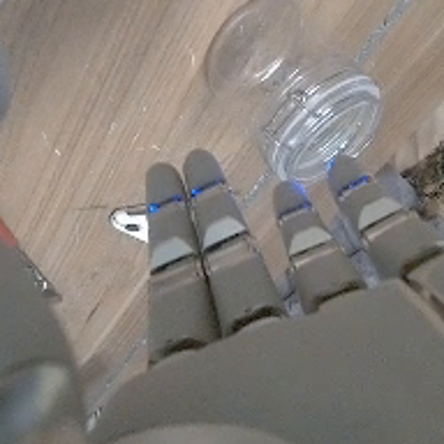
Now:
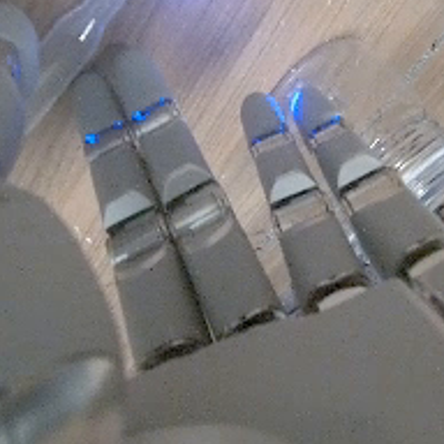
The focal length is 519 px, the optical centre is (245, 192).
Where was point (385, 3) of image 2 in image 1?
out of view
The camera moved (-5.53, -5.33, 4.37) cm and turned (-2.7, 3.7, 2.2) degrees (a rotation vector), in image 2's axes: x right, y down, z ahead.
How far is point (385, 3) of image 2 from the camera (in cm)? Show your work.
In image 1: out of view, so can't triangulate
Estimated depth ≈ 27.4 cm
